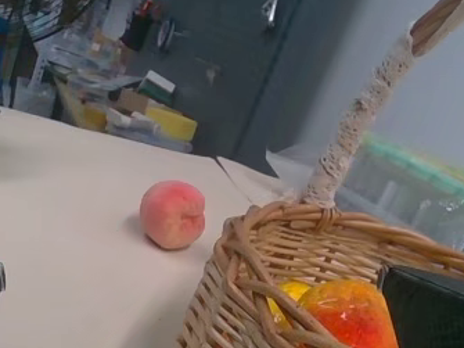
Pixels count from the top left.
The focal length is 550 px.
Verify: width of the peach at (171, 208) > 8 cm?
(A) Yes
(B) No
(B) No

how far away is the peach at (171, 208) from the camera in this shot
(A) 110.1 cm
(B) 69.4 cm
(C) 43.7 cm
(C) 43.7 cm

